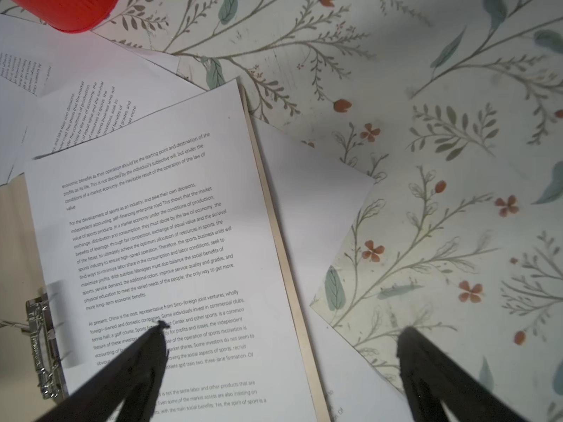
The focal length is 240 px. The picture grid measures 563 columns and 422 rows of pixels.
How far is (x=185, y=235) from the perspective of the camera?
0.627 feet

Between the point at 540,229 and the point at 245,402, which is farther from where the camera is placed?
the point at 245,402

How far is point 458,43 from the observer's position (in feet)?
0.48

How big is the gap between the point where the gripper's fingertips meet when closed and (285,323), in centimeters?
8.4

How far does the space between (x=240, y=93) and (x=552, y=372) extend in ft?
0.86

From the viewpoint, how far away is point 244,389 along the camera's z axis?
0.599 feet

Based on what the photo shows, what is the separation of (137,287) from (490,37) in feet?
0.99

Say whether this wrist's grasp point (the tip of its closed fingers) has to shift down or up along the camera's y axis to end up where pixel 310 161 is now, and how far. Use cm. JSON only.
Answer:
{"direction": "up", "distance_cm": 8.2}

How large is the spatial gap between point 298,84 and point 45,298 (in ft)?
0.93

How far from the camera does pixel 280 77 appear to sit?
0.564 feet

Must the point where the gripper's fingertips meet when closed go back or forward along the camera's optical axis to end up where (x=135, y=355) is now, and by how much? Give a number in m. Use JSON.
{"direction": "back", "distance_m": 0.017}

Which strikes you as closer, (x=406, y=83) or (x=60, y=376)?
(x=406, y=83)

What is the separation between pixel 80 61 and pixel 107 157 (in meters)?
0.09

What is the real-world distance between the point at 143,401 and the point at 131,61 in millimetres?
228

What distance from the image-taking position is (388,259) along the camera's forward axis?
159mm

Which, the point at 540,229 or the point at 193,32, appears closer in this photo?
the point at 540,229

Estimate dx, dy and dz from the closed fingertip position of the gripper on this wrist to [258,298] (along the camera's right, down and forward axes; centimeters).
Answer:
(-1.7, 1.2, 8.3)

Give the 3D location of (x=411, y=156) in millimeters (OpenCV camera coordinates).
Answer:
(86, -34, 155)

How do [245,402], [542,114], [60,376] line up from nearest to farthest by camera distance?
1. [542,114]
2. [245,402]
3. [60,376]

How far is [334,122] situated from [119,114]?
180mm

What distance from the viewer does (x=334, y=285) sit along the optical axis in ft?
0.55

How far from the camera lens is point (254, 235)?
0.18 m

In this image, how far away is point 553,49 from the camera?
0.449 feet

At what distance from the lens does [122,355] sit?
0.256 ft

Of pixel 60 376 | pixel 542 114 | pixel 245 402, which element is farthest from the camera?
pixel 60 376

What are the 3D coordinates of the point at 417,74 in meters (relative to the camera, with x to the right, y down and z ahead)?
(0.089, -0.084, 0.153)

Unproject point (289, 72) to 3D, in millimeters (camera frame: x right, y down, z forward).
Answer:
(6, -95, 170)
